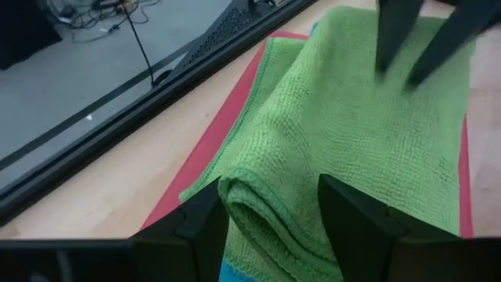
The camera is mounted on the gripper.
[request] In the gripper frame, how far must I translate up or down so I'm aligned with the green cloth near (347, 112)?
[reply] 0.9 in up
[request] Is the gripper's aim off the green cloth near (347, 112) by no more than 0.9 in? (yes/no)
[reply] No
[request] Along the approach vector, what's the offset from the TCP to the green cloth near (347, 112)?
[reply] About 1.7 in
